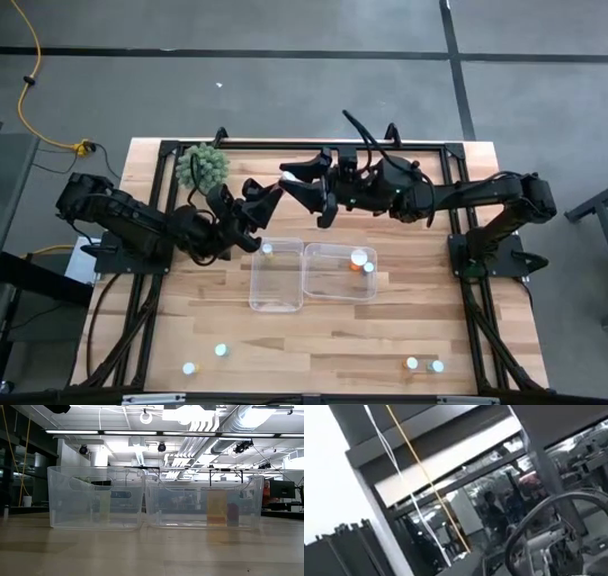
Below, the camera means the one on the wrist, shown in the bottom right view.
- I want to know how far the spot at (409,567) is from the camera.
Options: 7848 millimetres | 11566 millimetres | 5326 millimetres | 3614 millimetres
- 3614 millimetres
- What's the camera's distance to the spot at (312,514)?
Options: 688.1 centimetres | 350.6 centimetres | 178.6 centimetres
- 350.6 centimetres
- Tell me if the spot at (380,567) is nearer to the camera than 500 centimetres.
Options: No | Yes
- Yes
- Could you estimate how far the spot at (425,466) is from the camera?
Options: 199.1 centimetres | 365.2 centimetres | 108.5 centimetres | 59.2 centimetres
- 365.2 centimetres
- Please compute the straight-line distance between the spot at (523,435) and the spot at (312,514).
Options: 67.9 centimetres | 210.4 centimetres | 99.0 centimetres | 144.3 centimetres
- 210.4 centimetres
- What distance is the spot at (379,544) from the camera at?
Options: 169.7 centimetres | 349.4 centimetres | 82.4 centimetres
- 349.4 centimetres
